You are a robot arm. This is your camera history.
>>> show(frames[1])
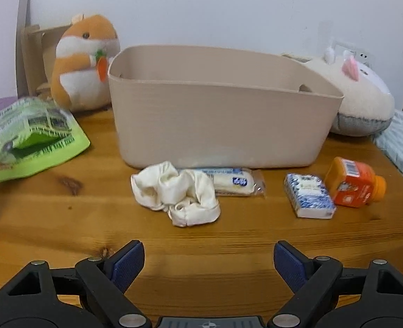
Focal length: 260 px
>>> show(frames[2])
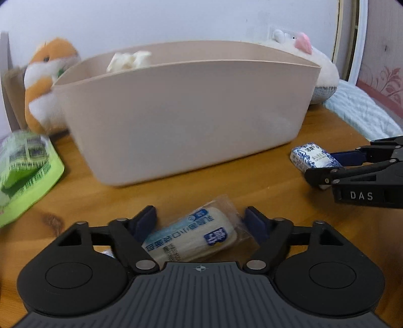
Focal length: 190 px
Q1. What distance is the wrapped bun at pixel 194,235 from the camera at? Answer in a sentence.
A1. In this image, the depth of the wrapped bun at pixel 194,235 is roughly 0.116 m.

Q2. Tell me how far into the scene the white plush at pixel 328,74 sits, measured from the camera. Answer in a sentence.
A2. The distance from the camera to the white plush at pixel 328,74 is 0.265 m.

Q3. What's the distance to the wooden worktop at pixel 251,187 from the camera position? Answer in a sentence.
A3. The depth of the wooden worktop at pixel 251,187 is 0.187 m.

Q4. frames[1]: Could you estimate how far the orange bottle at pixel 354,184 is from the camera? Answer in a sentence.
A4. The camera sees the orange bottle at pixel 354,184 at a depth of 0.270 m.

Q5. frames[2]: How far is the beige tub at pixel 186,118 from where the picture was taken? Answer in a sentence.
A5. The camera is separated from the beige tub at pixel 186,118 by 0.145 m.

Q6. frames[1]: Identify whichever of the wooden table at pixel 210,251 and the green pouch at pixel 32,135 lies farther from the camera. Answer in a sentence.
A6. Ranking the wooden table at pixel 210,251 and the green pouch at pixel 32,135 by depth, the farther comes out as the green pouch.

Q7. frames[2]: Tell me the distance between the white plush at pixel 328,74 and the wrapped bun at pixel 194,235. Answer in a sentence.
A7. The actual distance between the white plush at pixel 328,74 and the wrapped bun at pixel 194,235 is close to 0.357 m.

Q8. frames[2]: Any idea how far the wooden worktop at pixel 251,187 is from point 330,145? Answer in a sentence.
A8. Going straight from the wooden worktop at pixel 251,187 to point 330,145 covers 0.179 m.

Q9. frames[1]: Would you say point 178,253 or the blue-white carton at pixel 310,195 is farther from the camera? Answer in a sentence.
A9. Measured from the camera, the farther of point 178,253 and the blue-white carton at pixel 310,195 is the blue-white carton at pixel 310,195.

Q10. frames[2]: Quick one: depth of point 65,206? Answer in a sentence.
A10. From where the picture was taken, point 65,206 is about 0.160 m away.

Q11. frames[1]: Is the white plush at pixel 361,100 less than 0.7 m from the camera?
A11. Yep

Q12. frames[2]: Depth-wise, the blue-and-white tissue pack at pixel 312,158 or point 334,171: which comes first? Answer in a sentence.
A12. Between the blue-and-white tissue pack at pixel 312,158 and point 334,171, the one closer to the camera is point 334,171.

